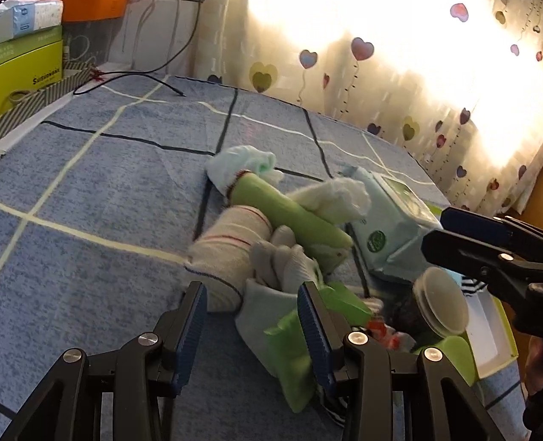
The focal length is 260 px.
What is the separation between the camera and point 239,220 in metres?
0.188

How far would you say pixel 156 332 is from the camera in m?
0.078

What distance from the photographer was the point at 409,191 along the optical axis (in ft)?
0.961

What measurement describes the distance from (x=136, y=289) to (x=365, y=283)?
20.6 centimetres

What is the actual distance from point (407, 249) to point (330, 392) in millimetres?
198

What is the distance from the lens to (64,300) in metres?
0.135

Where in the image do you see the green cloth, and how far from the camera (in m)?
[296, 347], 0.129 m

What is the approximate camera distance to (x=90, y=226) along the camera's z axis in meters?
0.184

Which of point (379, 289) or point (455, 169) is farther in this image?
point (455, 169)

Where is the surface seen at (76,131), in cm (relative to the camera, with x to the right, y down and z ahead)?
(-25.2, -11.9, 25.9)

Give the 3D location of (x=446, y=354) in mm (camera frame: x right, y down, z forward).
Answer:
(133, 98, 144)

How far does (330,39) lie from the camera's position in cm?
52.9

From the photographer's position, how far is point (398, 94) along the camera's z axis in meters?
0.611

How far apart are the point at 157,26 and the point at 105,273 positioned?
0.660 metres

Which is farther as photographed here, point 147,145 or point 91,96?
point 91,96

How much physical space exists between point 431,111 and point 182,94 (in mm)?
679

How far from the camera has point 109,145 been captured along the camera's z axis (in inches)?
10.33

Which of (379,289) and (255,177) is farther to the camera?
(379,289)
